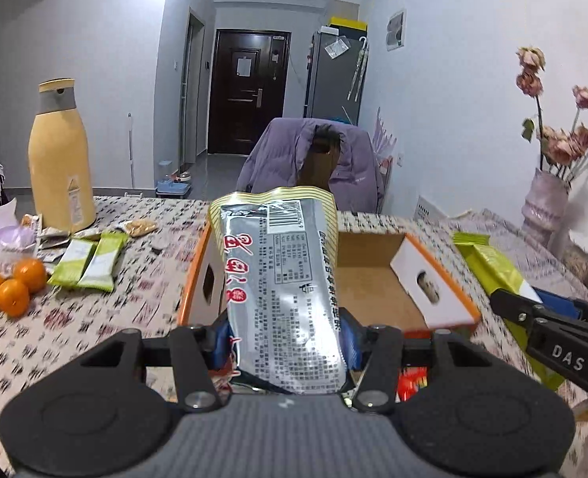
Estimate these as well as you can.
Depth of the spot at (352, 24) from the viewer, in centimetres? 255.5 cm
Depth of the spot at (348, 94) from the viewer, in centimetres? 280.5 cm
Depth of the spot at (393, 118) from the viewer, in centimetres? 203.7 cm
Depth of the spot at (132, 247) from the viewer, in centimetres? 47.0 cm
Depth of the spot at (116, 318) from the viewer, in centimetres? 31.6 cm
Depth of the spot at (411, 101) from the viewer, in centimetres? 172.2 cm
